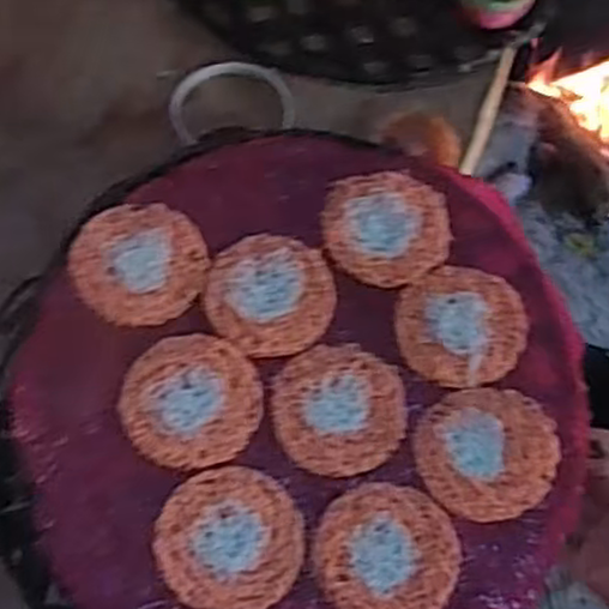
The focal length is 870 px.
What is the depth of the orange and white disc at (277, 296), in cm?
55.5
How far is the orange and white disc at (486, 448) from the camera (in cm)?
52.1
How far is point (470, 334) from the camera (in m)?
0.548
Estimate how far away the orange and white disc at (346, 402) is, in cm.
53.2
